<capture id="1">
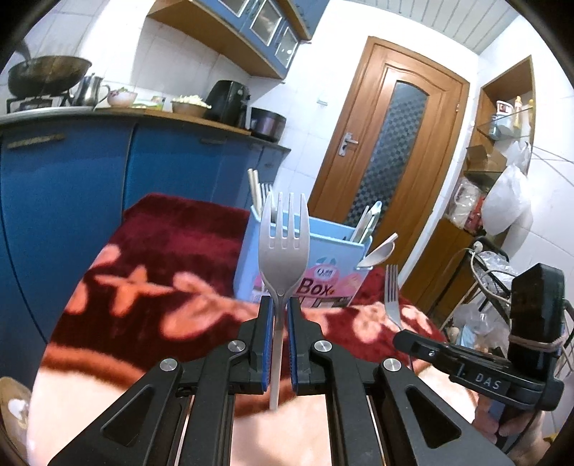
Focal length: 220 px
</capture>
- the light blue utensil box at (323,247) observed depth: 0.260 meters
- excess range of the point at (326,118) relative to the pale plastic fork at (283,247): 1.249 meters
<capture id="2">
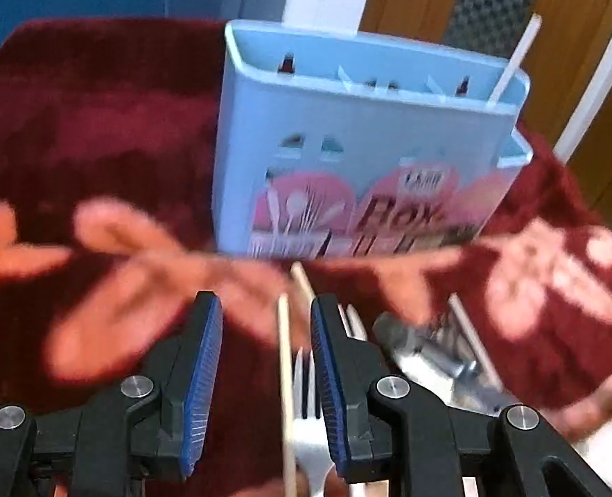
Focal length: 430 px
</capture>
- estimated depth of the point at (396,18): 1.334 meters
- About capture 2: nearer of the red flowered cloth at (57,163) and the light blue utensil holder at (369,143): the light blue utensil holder
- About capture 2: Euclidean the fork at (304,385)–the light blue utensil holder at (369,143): 0.113 meters
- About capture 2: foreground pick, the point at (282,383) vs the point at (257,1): the point at (282,383)
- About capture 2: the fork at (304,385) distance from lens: 0.188 meters
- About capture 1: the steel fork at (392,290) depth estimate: 0.190 meters
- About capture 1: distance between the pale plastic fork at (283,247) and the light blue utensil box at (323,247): 0.145 meters
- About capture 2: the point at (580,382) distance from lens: 0.221 meters
